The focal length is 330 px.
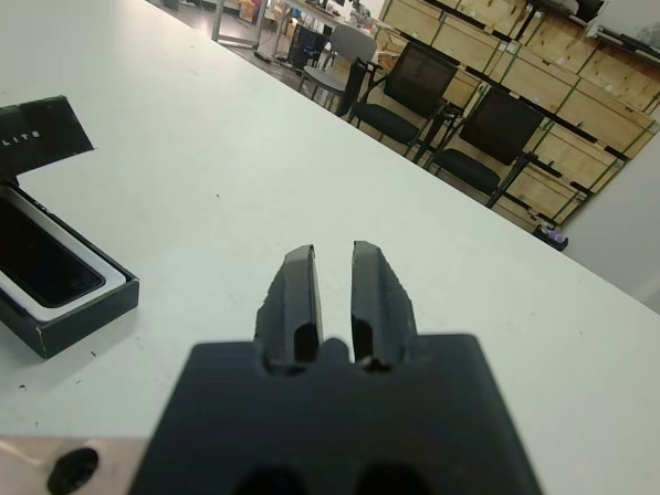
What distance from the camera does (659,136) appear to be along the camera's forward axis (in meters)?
2.169

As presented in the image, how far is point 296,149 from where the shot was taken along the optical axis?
1.474 ft

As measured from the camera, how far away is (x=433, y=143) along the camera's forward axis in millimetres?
2680

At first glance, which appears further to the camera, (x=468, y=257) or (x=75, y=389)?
(x=468, y=257)

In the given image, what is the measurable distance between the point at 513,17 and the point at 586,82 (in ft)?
2.563

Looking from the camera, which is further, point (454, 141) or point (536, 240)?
point (454, 141)

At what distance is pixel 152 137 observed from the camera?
13.12 inches

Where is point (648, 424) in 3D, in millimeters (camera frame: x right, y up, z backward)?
(299, -166, -281)

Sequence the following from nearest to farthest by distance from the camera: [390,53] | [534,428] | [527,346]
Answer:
1. [534,428]
2. [527,346]
3. [390,53]

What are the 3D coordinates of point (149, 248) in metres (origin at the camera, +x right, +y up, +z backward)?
(-0.121, -0.001, -0.226)

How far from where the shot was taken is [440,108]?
2.494 metres

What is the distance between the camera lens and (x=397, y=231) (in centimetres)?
38.1

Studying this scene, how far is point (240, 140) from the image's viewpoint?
0.405 meters

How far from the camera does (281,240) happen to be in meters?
0.285

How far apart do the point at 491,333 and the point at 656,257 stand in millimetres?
2753

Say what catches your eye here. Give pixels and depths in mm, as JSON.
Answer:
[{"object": "lid", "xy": [30, 132], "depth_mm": 155}]

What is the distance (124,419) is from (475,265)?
36.8 cm

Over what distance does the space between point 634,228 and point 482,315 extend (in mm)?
2765
